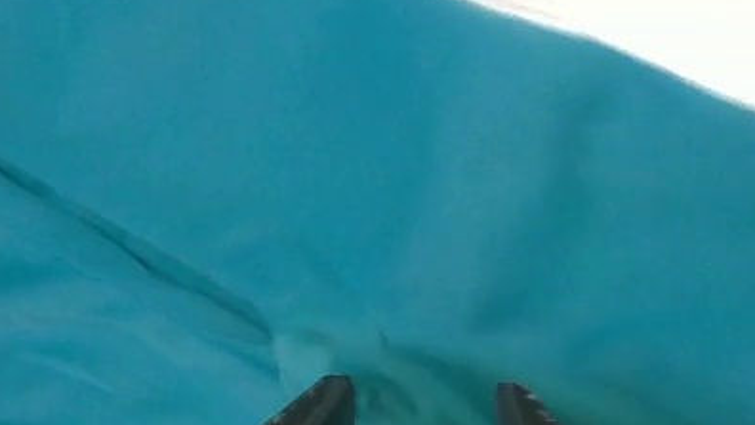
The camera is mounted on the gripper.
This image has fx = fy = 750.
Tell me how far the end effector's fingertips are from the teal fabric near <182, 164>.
roughly 14.1 cm

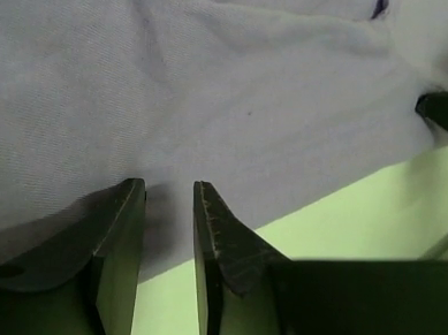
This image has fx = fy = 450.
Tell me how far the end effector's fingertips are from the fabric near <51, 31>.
roughly 6.2 cm

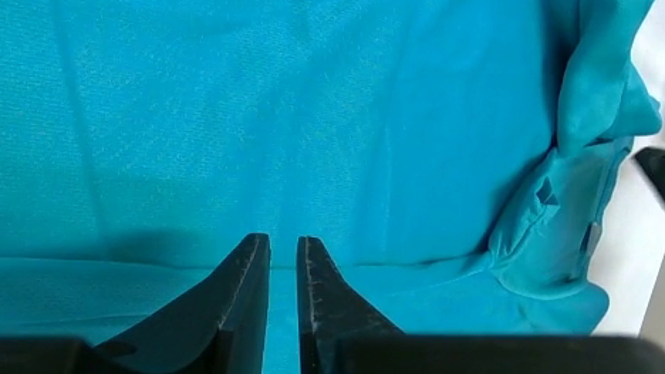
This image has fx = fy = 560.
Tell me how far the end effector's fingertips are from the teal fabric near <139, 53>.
roughly 6.8 cm

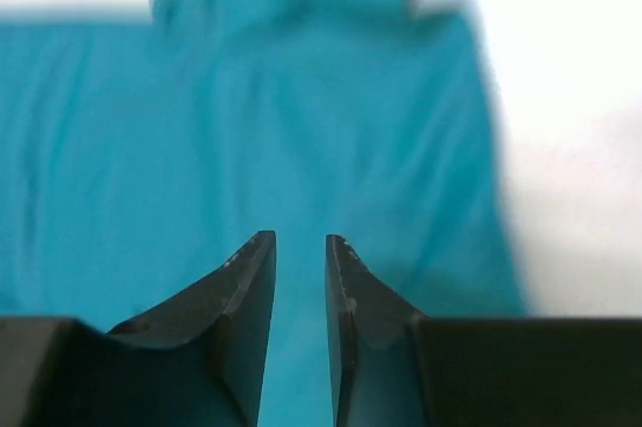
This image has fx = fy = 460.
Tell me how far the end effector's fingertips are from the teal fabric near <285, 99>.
roughly 11.4 cm

